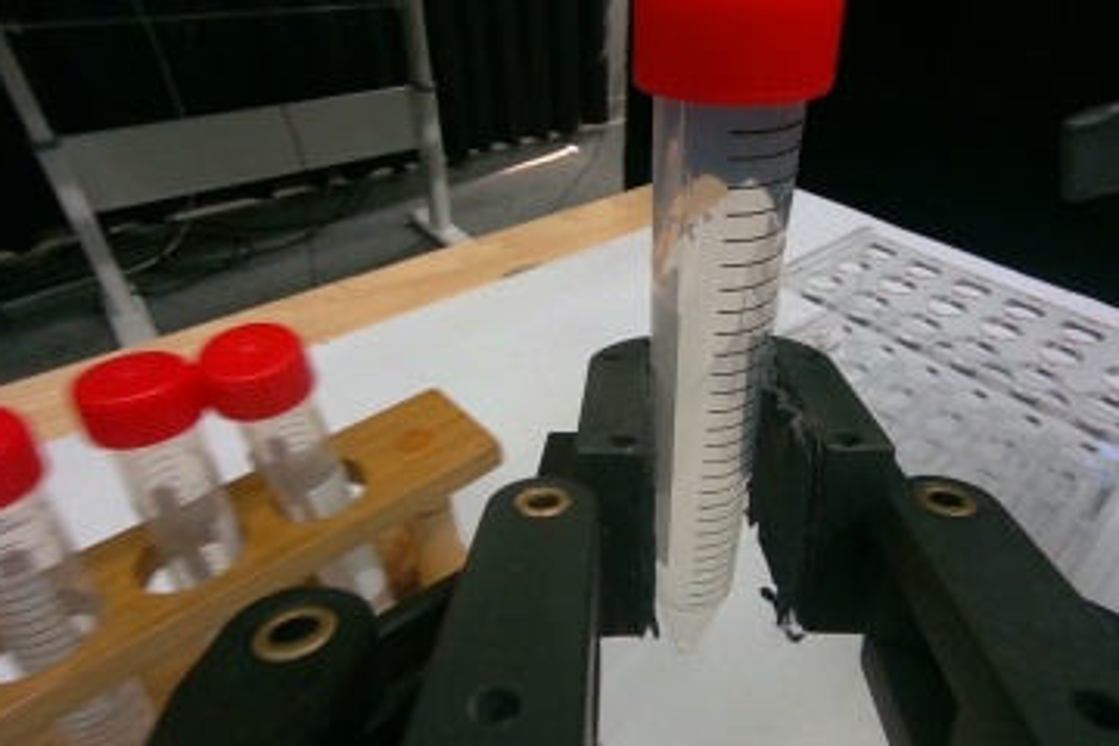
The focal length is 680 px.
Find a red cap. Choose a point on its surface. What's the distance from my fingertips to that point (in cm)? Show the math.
Where the fingertips would meet: at (697, 418), depth: about 11.4 cm
Red cap: at (738, 54), depth: about 6.0 cm
Ahead = object depth - fingertip depth = 6.0 - 11.4 = -5.4 cm
Right of the fingertips: about -0.1 cm
Down from the fingertips: about -3.6 cm
Distance = sqrt(ahead^2 + right^2 + down^2) = sqrt((-5.4)^2 + (-0.1)^2 + (-3.6)^2) = 6.5 cm
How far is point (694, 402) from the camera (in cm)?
8.2
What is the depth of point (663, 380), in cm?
8.4
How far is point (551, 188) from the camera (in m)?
2.15
